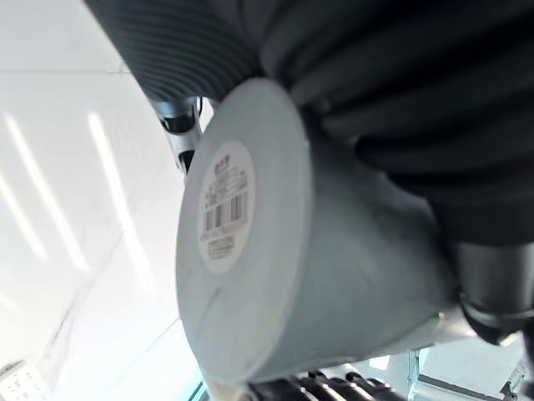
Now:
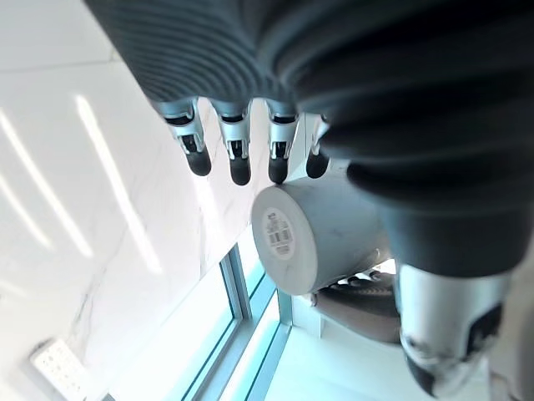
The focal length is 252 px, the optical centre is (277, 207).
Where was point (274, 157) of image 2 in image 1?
moved
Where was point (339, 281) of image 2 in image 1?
moved
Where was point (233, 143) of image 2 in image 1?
moved
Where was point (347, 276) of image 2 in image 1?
moved
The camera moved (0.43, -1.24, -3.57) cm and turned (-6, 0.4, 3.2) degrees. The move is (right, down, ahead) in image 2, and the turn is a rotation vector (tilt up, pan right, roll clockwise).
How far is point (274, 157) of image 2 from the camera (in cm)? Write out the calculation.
Same point in image 1: it moved, so can't triangulate
Depth by eye ~ 18.9 cm
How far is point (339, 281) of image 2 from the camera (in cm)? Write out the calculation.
Same point in image 1: it moved, so can't triangulate
Depth by eye ~ 15.5 cm
